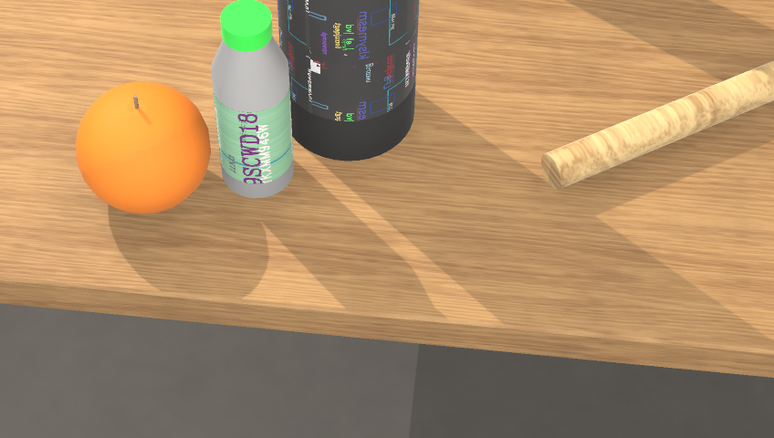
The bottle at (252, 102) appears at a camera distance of ninety-seven centimetres.
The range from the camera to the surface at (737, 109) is one hundred eight centimetres.
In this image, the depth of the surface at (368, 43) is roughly ninety-eight centimetres.
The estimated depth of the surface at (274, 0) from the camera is one hundred sixteen centimetres.
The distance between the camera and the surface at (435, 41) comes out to one hundred thirteen centimetres.
